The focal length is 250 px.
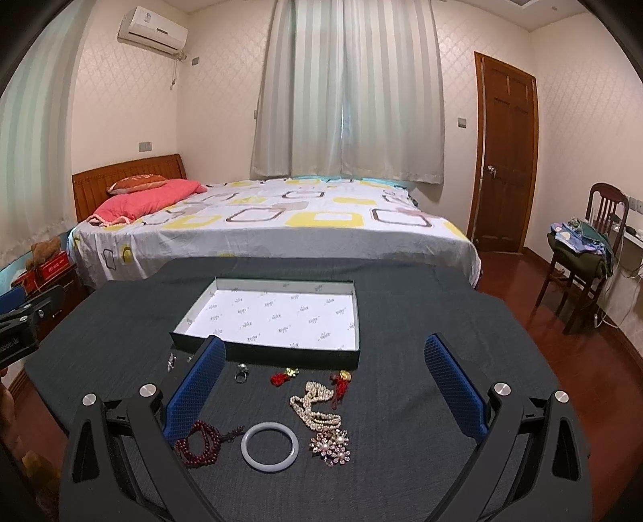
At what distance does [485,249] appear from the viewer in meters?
2.104

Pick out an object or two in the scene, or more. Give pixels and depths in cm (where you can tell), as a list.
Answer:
- wooden door [504, 160]: 169.5 cm
- flower brooch [331, 446]: 22.9 cm
- pearl necklace [307, 414]
- table [422, 313]: 47.0 cm
- white bangle [269, 445]
- ring [240, 375]

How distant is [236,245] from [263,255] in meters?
0.105

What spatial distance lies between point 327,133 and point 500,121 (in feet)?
5.421

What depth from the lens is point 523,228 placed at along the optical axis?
1.970 metres

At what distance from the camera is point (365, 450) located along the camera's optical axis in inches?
8.95

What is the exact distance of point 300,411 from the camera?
278 millimetres

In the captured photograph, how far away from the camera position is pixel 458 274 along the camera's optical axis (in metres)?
0.656

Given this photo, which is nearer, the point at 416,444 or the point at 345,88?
the point at 416,444

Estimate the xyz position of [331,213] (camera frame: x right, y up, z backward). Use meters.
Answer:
(0.024, 0.205, -0.895)

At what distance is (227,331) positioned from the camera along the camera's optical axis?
417mm

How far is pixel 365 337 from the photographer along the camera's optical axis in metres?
0.413

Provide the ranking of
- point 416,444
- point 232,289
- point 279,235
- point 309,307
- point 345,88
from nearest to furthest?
point 416,444
point 309,307
point 232,289
point 279,235
point 345,88

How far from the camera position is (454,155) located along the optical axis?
179.6cm

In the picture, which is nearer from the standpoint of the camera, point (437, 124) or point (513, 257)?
point (437, 124)

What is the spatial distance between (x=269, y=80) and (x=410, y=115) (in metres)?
1.211

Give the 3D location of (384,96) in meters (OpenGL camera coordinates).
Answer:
(0.481, 1.392, -1.595)

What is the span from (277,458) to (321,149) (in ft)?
6.650
